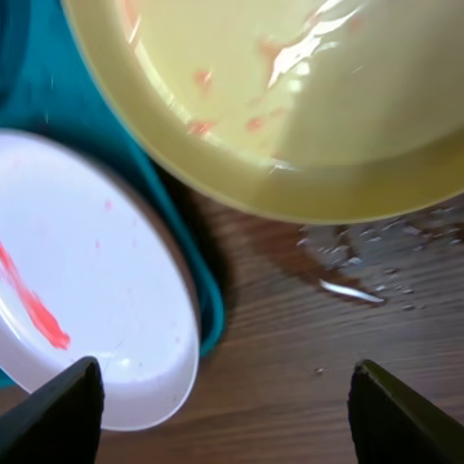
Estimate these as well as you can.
Prompt: Looking through the wrist camera, do I go up or down to face the yellow plate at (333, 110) head-on?
Response: up

Prompt: What's the horizontal offset of the yellow plate from the tool tip in this view?
Response: 41 mm to the right

Prompt: Tell me the along-axis distance from the gripper's tips to the yellow plate.
Response: 91 mm

